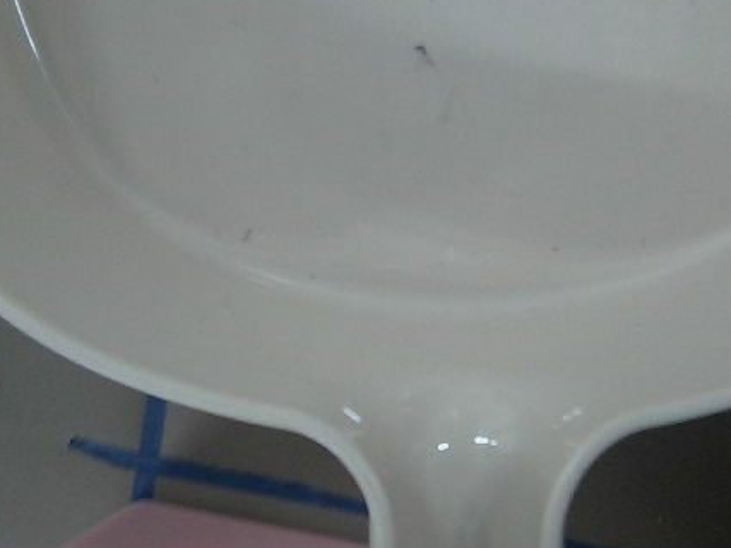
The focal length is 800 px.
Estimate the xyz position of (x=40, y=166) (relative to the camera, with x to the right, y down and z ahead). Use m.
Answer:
(-0.070, -0.023, 0.177)

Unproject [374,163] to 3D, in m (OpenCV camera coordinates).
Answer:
(0.002, -0.025, 0.182)

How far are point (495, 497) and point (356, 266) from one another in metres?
0.062

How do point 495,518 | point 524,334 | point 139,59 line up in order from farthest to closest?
point 139,59
point 524,334
point 495,518

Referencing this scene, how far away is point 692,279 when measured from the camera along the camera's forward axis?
167mm

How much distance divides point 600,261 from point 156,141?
4.09 inches

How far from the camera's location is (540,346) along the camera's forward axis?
0.163 metres

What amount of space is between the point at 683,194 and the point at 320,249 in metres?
0.082

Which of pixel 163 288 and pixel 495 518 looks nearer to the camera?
pixel 495 518

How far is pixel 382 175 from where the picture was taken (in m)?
0.182

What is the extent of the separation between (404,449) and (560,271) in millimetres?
56

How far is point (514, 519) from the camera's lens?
0.456 ft

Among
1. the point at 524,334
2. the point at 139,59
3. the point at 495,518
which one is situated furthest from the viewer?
the point at 139,59

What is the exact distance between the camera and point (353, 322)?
172 millimetres

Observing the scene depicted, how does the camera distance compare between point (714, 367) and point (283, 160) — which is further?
point (283, 160)

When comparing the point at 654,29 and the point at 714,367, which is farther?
the point at 654,29

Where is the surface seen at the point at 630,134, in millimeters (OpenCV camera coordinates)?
(59, -31, 175)

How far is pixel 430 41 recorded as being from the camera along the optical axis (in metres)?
0.180

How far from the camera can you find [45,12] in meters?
0.187

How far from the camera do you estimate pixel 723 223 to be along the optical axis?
17.2cm

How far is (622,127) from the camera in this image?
0.575ft

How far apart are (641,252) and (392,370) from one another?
0.062m

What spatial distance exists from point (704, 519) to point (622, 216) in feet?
0.775
